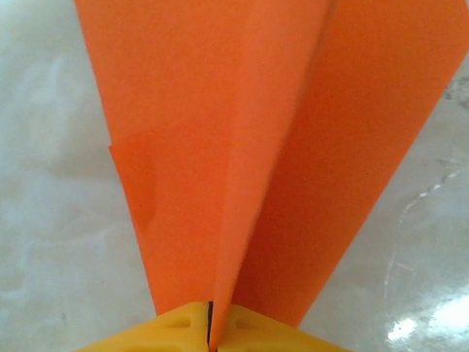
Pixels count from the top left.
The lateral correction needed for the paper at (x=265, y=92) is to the right.
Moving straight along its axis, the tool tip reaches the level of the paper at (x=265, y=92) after 3.1 cm.
